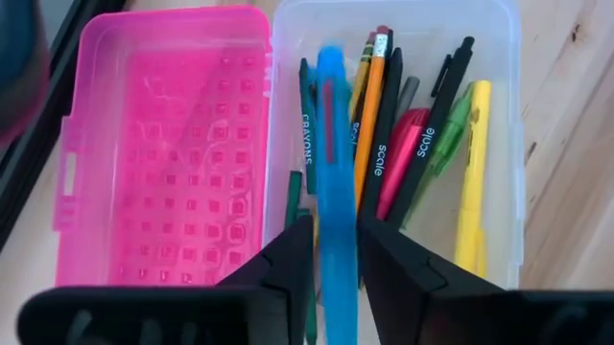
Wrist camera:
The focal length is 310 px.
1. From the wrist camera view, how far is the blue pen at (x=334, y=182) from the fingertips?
17 millimeters
